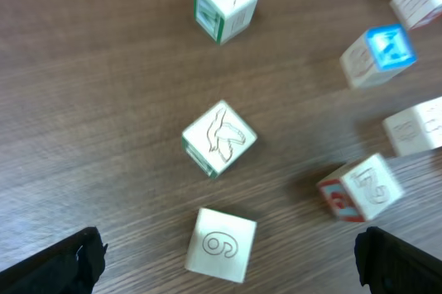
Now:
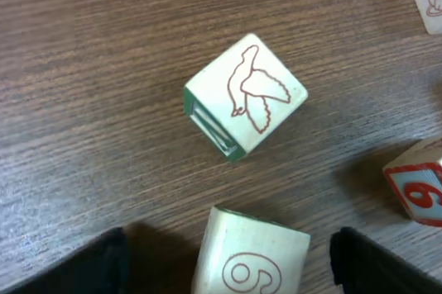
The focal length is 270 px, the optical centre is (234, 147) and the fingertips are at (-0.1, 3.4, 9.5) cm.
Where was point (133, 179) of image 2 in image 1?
[149, 191]
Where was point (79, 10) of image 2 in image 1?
[115, 80]
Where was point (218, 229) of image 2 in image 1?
[200, 219]
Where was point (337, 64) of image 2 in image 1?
[286, 112]
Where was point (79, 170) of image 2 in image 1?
[114, 185]
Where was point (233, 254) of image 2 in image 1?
[209, 232]
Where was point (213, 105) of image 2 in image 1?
[198, 145]
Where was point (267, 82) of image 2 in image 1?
[231, 131]
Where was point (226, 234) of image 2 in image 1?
[204, 221]
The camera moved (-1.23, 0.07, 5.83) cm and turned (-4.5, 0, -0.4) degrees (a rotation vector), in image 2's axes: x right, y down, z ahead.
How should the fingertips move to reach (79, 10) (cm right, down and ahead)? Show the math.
Same point in image 1: (115, 80)
Lens distortion: small
Corrected for the turn = (115, 80) rotated by (4.5, 0, 0.4) degrees = (113, 56)
Parallax in y = 56 - 10 = 46 px
Pixels from centre = 56 - 147 = -91 px
Depth = (focal length * move down - pixels from centre * move ahead) / parallax = (270 * 0.07 - (-91) * 5.83) / 46 = (18.9 - (-530.53)) / 46 = 549.43 / 46 = 11.9 cm
Right of the camera ~ -6.9 cm
Down from the camera ~ -6.1 cm
From the fingertips = (right, down, depth) - fingertips = (-6.9, -6.1, 11.9) - (-0.1, 3.4, 9.5) = (-6.8, -9.5, 2.4) cm
Would the fingertips close on that exact spot? no
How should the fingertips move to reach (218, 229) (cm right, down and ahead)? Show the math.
Same point in image 1: (200, 219)
Lens distortion: small
Corrected for the turn = (200, 219) rotated by (4.5, 0, 0.4) degrees = (200, 196)
Parallax in y = 196 - 229 = -33 px
Pixels from centre = 196 - 147 = 49 px
Depth = (focal length * move down - pixels from centre * move ahead) / parallax = (270 * 0.07 - 49 * 5.83) / (-33) = (18.9 - 285.67) / (-33) = -266.77 / (-33) = 8.1 cm
Right of the camera = (x - centre x) * depth / focal length = (218 - 234) * 8.1 / 270 = -0.5 cm
Down from the camera = (y - centre y) * depth / focal length = (229 - 147) * 8.1 / 270 = 2.5 cm
From the fingertips = (right, down, depth) - fingertips = (-0.5, 2.5, 8.1) - (-0.1, 3.4, 9.5) = (-0.4, -0.9, -1.4) cm
Would the fingertips close on that exact spot? maybe
